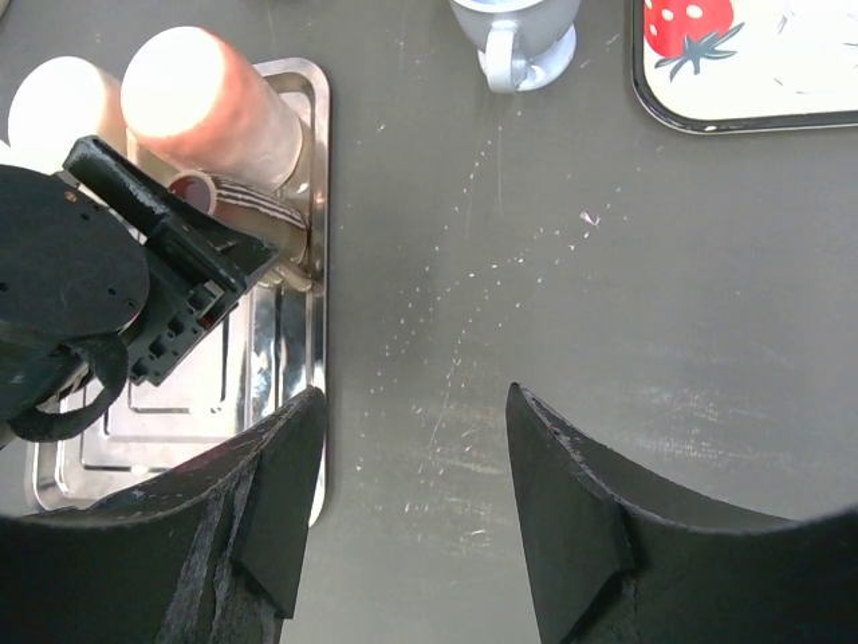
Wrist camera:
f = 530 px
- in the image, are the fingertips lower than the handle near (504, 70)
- yes
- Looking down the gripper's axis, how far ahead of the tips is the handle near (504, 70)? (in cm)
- 19.9cm
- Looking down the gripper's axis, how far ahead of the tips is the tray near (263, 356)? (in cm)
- 14.8cm
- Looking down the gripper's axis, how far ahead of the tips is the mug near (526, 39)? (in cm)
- 22.2cm
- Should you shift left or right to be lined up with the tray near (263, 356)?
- left
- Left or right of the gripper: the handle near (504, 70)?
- right
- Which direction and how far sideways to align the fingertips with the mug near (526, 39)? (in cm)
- right 5.8cm
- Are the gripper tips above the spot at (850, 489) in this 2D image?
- yes
